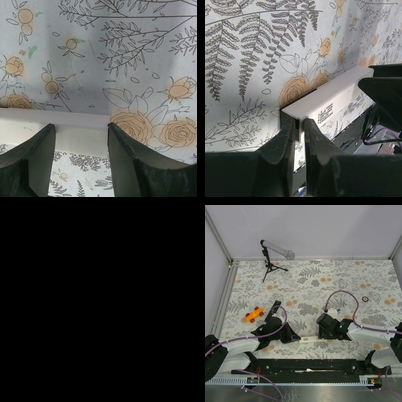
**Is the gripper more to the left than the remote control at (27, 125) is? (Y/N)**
N.

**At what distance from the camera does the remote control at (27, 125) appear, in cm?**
About 15.1 cm.

